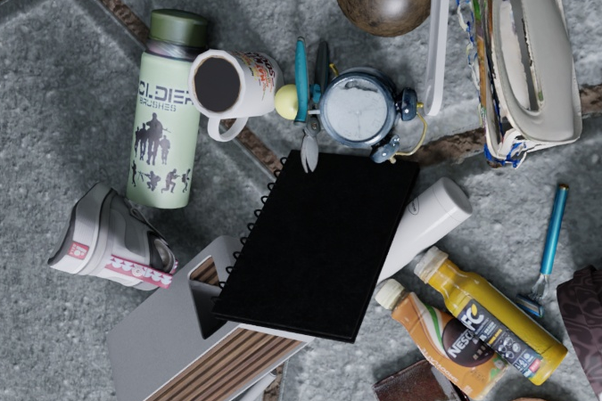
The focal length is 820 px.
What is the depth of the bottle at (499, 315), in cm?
89.9
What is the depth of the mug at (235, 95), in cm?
94.1
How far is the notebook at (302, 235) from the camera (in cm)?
88.8
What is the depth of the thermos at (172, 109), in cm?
98.6
